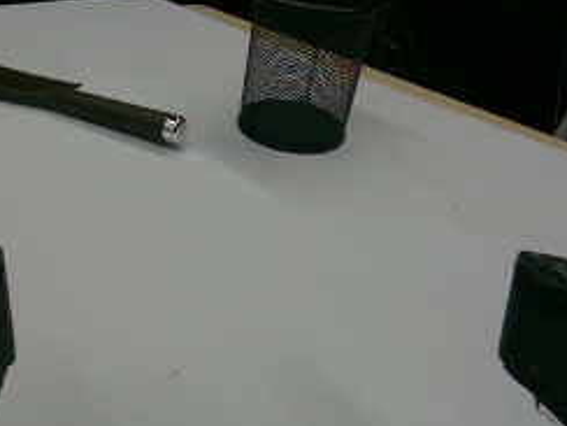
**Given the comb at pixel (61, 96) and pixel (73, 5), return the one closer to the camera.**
comb at pixel (61, 96)

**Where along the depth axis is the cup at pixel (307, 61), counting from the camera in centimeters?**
33.6

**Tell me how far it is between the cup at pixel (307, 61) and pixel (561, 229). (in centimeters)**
18.8

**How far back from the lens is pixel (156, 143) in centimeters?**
34.5

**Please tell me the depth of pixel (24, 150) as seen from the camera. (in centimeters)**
30.9

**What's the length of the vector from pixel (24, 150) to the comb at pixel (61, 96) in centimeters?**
6.4

